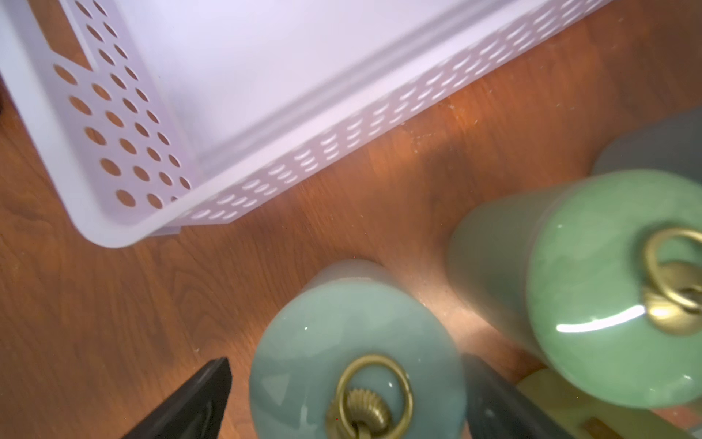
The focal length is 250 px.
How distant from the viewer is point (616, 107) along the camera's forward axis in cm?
16.7

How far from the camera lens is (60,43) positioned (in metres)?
0.183

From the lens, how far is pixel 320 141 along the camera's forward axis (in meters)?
0.103

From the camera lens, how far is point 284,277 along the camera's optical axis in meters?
0.176

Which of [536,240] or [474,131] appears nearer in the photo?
[536,240]

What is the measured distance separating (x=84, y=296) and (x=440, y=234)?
0.865 ft

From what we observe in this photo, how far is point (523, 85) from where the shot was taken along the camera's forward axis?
0.555ft

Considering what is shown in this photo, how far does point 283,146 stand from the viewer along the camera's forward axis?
0.303ft

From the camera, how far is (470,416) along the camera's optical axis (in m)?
0.088

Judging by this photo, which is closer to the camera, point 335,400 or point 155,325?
point 335,400

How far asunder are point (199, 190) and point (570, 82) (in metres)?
0.236

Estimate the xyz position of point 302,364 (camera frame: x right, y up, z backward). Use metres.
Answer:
(-0.014, -0.043, -0.079)

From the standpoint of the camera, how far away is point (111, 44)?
15.5cm

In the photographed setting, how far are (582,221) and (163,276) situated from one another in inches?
9.38

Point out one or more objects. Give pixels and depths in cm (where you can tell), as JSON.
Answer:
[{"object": "basket wall", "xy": [113, 113], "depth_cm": 13.0}, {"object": "teal tea canister", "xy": [342, 326]}]

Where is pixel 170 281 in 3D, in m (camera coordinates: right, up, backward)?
(-0.128, -0.040, -0.179)

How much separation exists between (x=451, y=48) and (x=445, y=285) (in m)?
0.134

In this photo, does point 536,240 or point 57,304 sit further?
point 57,304
